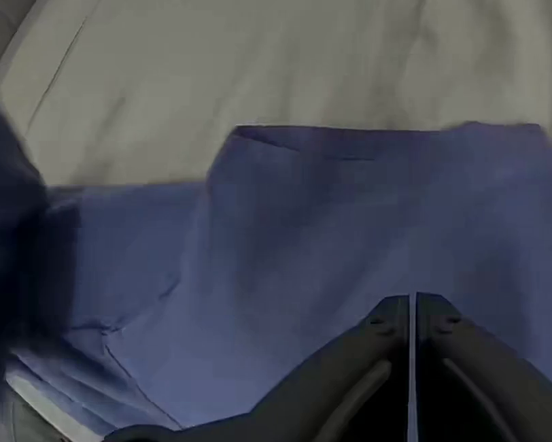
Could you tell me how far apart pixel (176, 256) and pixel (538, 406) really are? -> ~20.0 centimetres.
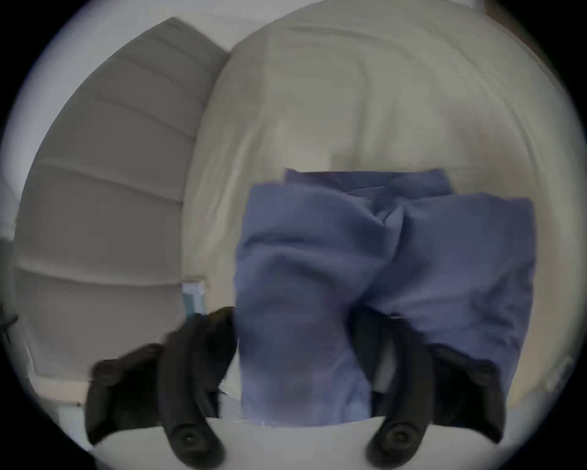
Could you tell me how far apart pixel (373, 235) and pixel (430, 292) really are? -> ~5.9 centimetres.
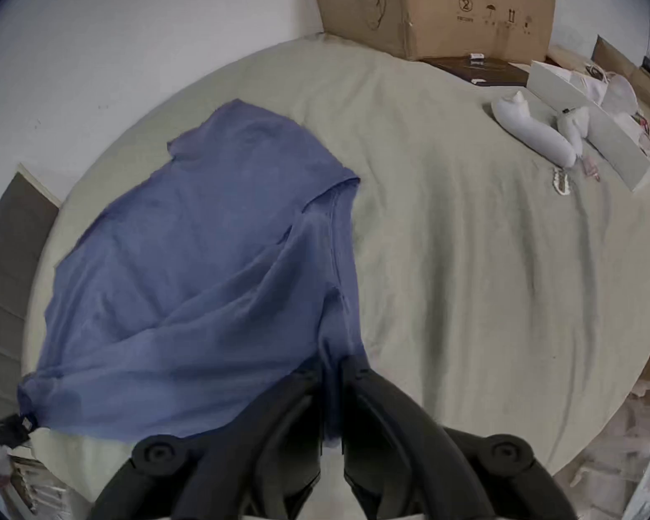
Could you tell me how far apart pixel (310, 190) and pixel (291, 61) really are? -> ~49.4 centimetres.
